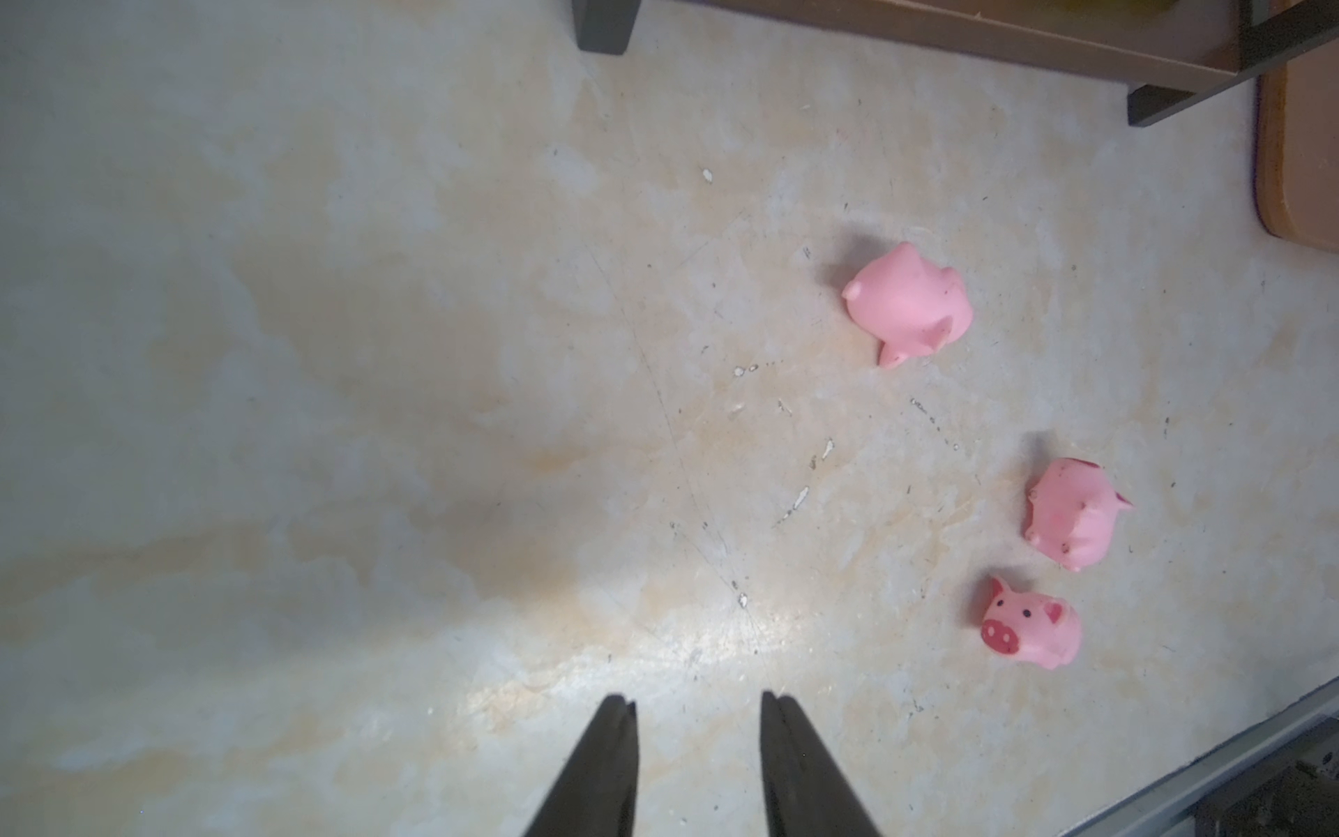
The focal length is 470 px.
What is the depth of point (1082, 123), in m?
0.231
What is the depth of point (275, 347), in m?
0.120
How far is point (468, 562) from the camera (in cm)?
13.8
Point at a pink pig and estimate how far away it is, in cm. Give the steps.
Pixel: (904, 298)
Edges: (882, 257), (937, 350)
Apparent size = √((937 - 882)² + (350 - 257)²) = 108 px
Actual size ≈ 3.7 cm
Depth = focal length × actual size / apparent size = 470 × 3.7 / 108 = 16.1 cm
